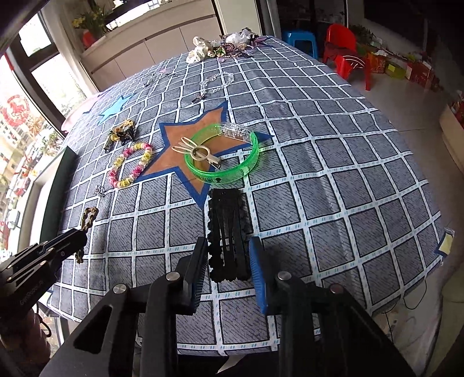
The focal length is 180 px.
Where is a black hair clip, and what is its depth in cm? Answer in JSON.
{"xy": [228, 232], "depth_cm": 13.0}
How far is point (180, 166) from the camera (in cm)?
18.8
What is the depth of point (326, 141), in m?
0.162
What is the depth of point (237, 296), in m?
0.118
